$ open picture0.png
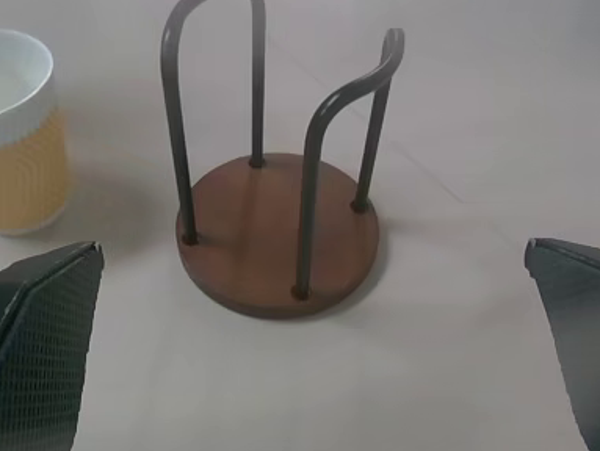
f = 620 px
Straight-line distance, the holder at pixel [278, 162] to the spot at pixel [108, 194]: 10 centimeters.
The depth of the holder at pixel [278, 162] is 35 centimeters.
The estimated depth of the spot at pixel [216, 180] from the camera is 34 centimeters.
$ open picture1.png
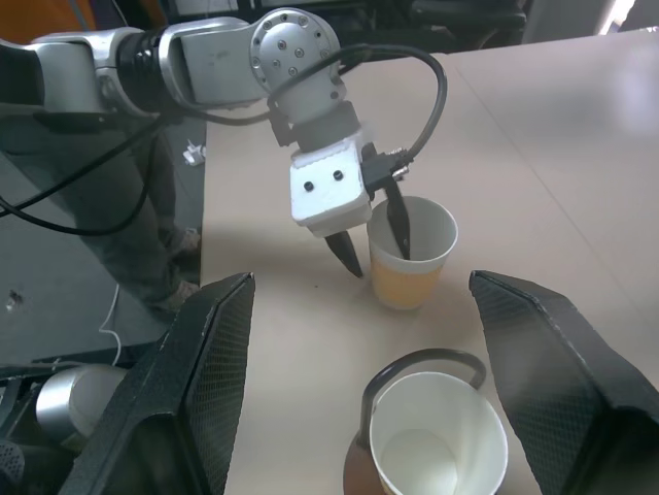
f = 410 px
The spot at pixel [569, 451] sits 7 centimeters from the camera.
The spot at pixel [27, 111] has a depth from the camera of 29 centimeters.
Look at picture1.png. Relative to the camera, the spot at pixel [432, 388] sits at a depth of 25 centimeters.
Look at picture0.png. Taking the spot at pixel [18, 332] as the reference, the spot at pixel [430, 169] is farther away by 29 centimeters.
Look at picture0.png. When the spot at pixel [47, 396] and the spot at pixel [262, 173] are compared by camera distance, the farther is the spot at pixel [262, 173].
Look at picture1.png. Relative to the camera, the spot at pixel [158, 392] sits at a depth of 6 centimeters.
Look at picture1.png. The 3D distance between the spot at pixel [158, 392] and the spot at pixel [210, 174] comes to 49 centimeters.
